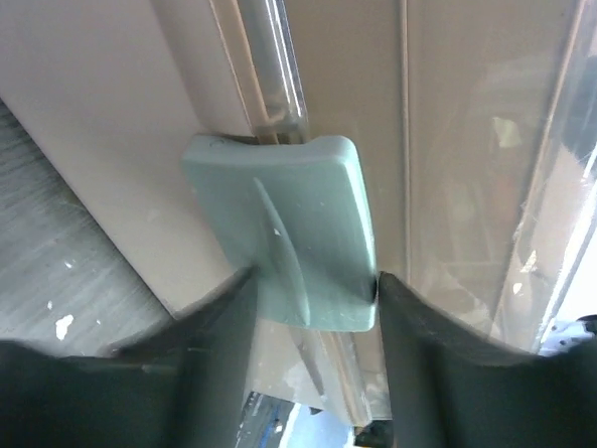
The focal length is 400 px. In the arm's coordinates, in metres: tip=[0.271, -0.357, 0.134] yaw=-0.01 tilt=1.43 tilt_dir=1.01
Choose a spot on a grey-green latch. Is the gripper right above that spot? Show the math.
Grey-green latch: pixel (287, 226)
Spot straight below the gripper: (74, 274)
Error right in the image ≈ -0.032 m (measured in the arm's xy plane; from this camera angle, the point appears right of the landing spot)
Error up in the image ≈ 0.015 m
Image right, in the arm's axes = (cos(yaw), sin(yaw)) = (cos(-0.01), sin(-0.01)) = (1.000, -0.010)
Image up, in the arm's axes = (-sin(yaw), cos(yaw)) = (0.010, 1.000)
Move = error right · image right + error up · image up = -0.032 · (1.000, -0.010) + 0.015 · (0.010, 1.000) = (-0.032, 0.015) m
Target = tip + move = (0.271, -0.357) + (-0.032, 0.015) = (0.239, -0.342) m
Distance to move = √((-0.032)² + 0.015²) = 0.035 m
Lined up (within 0.02 m)? 0.035 ≥ 0.02, so no
